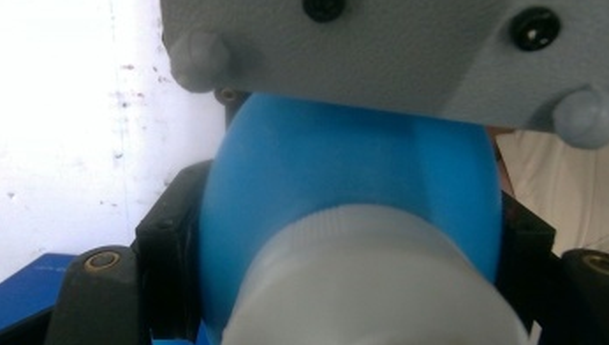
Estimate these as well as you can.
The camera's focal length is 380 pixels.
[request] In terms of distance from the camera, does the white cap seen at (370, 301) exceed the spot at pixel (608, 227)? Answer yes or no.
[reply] No.
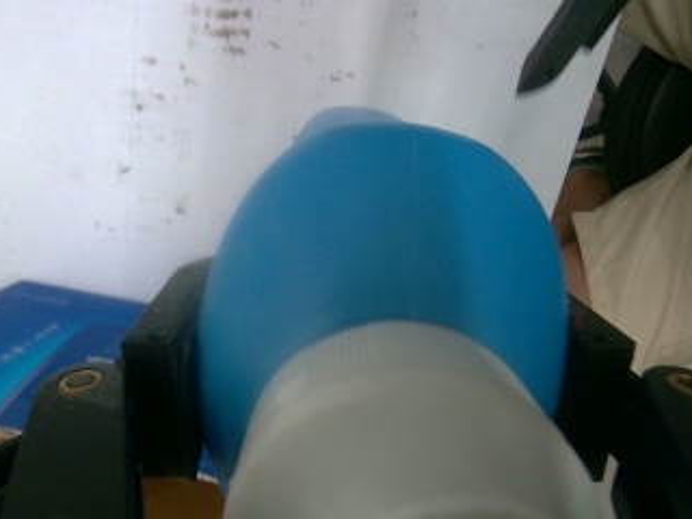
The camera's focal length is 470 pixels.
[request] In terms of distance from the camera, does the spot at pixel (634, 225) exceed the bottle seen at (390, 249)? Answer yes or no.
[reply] Yes.
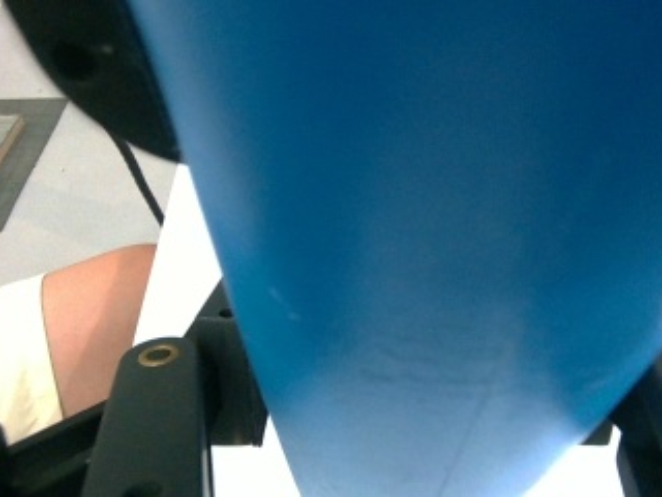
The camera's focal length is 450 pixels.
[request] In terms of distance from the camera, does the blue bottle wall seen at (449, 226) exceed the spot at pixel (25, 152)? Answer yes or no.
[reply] No.
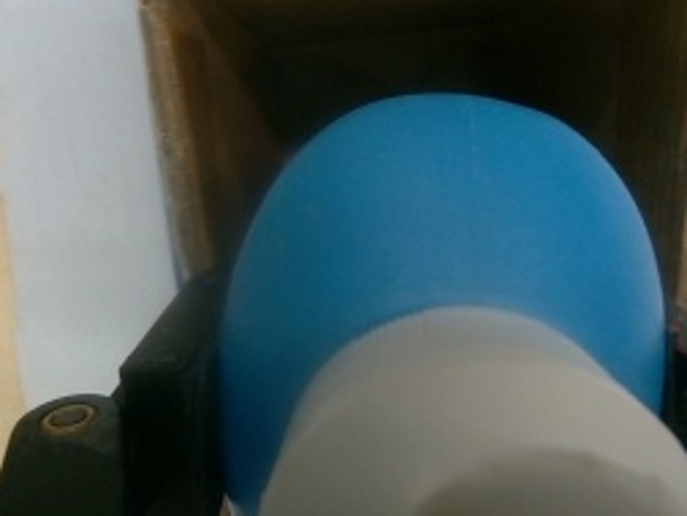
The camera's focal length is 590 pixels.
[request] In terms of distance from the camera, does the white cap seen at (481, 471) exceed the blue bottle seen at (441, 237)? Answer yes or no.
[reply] No.
